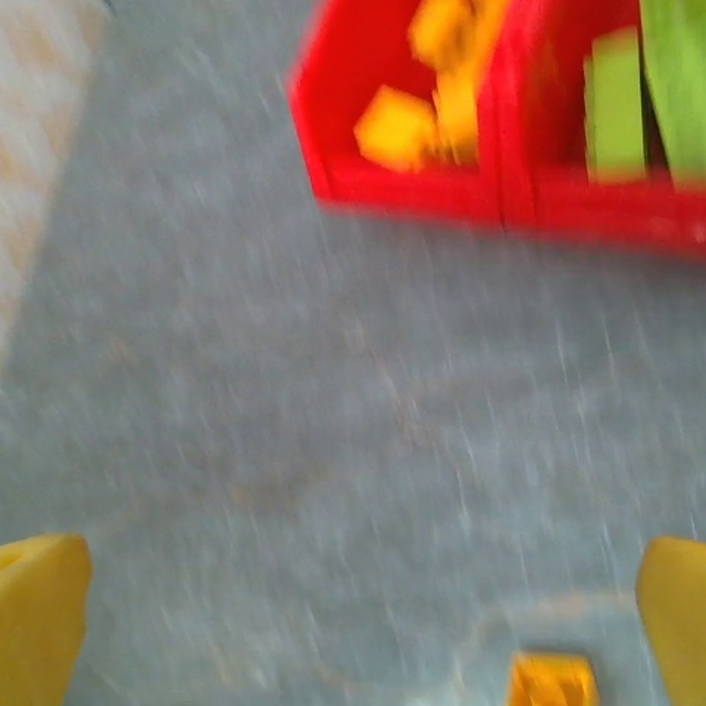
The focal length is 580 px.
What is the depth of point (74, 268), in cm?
51.8
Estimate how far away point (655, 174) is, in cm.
25.7
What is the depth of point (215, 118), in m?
0.46
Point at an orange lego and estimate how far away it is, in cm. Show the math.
Location: (546, 680)
Edge pixels: (511, 680), (594, 680)
Size in the image = 594 − 511 = 83 px
Actual size ≈ 3.3 cm
Distance from the camera = focal length × actual size / size in the image = 580 × 3.3 / 83 = 23.1 cm
